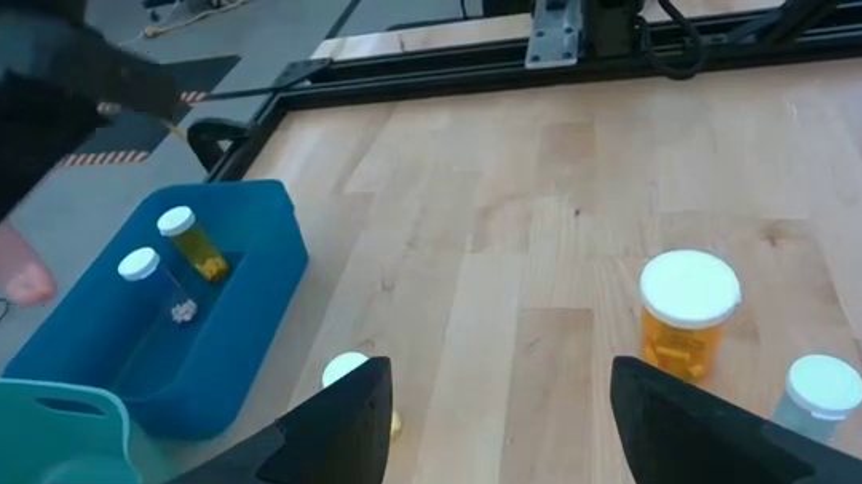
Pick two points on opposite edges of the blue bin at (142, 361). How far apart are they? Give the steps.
Real size ~ 13.7 cm
Edges: (98, 258), (272, 338)
Apparent size = sqrt((272 - 98)**2 + (338 - 258)**2) = 192 px
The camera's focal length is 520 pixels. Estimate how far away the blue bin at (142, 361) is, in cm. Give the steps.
Depth = focal length * real size / apparent size = 520 * 13.7 / 192 = 37.1 cm
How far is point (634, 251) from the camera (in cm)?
35.5
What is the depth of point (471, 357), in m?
0.327
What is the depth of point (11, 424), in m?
0.298
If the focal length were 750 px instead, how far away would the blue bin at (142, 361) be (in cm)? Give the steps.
Depth = focal length * real size / apparent size = 750 * 13.7 / 192 = 53.5 cm
